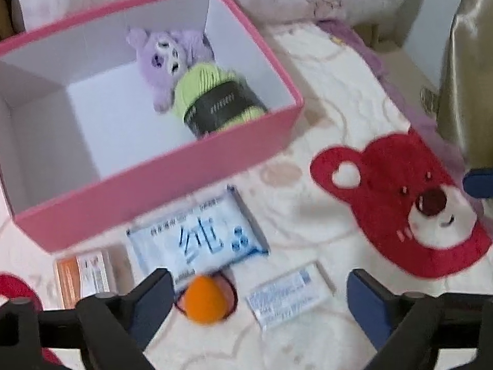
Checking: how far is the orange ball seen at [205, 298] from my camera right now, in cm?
35.1 cm
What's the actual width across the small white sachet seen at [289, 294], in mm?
45 mm
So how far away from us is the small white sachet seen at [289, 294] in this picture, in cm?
37.9 cm
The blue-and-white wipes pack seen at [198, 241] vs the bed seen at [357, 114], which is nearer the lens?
the blue-and-white wipes pack
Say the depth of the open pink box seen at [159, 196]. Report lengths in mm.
388 mm
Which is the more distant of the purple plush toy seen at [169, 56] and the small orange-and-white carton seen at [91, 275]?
the purple plush toy
